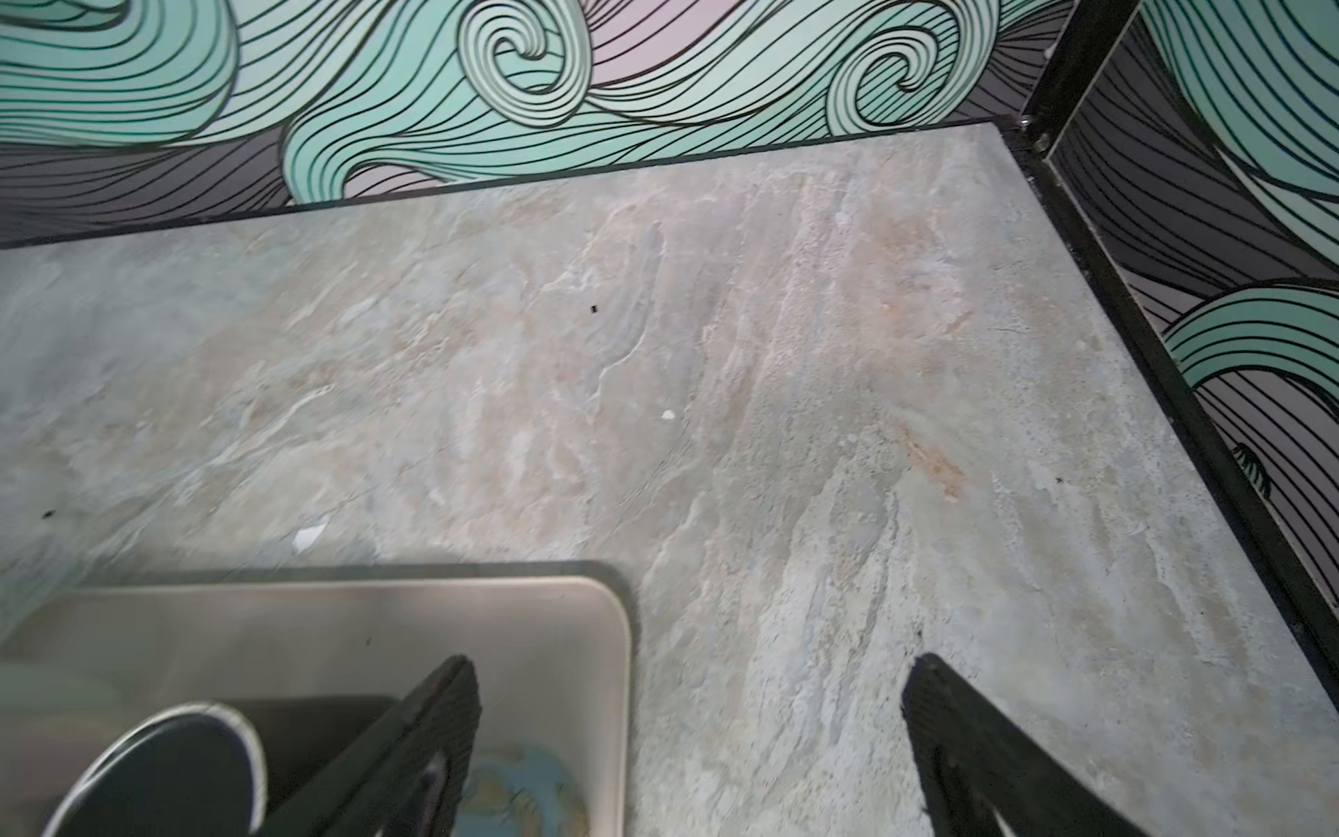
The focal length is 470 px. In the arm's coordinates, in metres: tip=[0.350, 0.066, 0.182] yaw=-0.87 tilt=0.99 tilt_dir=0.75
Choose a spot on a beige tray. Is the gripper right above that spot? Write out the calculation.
Beige tray: at (309, 637)
Where the gripper would land: (708, 697)
Error right in the image: about -0.235 m
Error up in the image: about 0.025 m
Image right, in the arm's axes = (cos(yaw), sin(yaw)) = (cos(-0.87), sin(-0.87)) = (0.645, -0.764)
Image up, in the arm's axes = (-sin(yaw), cos(yaw)) = (0.764, 0.645)
Move = error right * image right + error up * image up = -0.235 * (0.645, -0.764) + 0.025 * (0.764, 0.645) = (-0.132, 0.196) m
Goal = tip + move = (0.350, 0.066) + (-0.132, 0.196) = (0.218, 0.262) m
Distance to move = sqrt((-0.132)^2 + 0.196^2) = 0.236 m
Lined up (within 0.02 m)? 0.236 >= 0.02, so no
